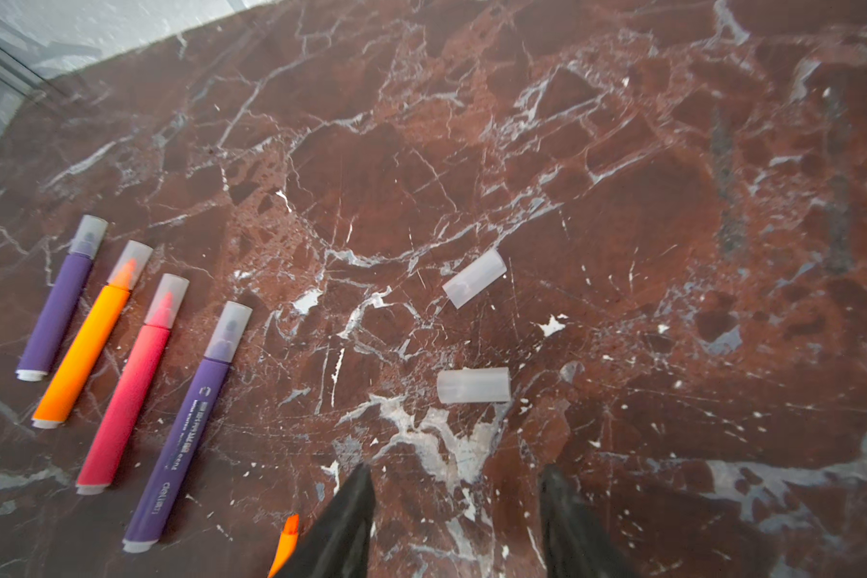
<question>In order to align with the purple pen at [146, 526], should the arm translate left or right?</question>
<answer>Left, as far as I can tell.</answer>
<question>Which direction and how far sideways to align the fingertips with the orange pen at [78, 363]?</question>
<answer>Something like 11 inches left.</answer>
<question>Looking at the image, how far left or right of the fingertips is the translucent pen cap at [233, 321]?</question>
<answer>Roughly 6 inches left for the translucent pen cap at [233, 321].</answer>
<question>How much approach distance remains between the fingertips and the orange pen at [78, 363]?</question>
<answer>5 inches in the pointing direction.</answer>
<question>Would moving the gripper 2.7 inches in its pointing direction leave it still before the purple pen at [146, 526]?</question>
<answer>Nope.</answer>
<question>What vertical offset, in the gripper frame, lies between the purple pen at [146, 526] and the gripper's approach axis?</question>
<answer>Should be 4 inches down.</answer>
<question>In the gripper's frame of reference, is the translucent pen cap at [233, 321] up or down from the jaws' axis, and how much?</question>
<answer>In the gripper's frame, the vertical correction needed to align with the translucent pen cap at [233, 321] is 1 inch down.</answer>
